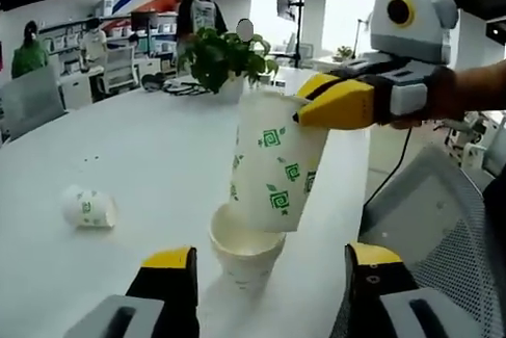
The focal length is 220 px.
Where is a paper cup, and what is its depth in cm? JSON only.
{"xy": [278, 151], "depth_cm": 13.1}
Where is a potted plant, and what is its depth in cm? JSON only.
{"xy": [220, 59], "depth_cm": 73.0}
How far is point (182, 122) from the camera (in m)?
0.669
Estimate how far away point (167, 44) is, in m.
4.983
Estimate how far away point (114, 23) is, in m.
3.763
